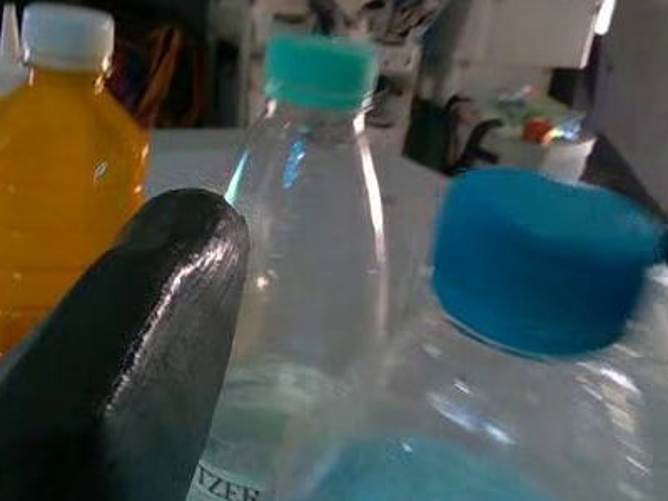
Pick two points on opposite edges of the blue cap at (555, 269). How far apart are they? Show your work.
Actual size ≈ 2.7 cm
Opposite edges: (435, 238), (640, 292)
Size in the image = √((640 - 435)² + (292 - 238)²) = 212 px
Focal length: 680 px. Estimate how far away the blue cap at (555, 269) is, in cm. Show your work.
Distance = focal length × actual size / size in the image = 680 × 2.7 / 212 = 8.7 cm
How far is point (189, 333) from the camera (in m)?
0.073
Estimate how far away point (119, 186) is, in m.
0.257
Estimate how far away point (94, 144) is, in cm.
24.7
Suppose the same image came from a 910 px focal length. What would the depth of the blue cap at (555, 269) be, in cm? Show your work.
Distance = focal length × actual size / size in the image = 910 × 2.7 / 212 = 11.6 cm
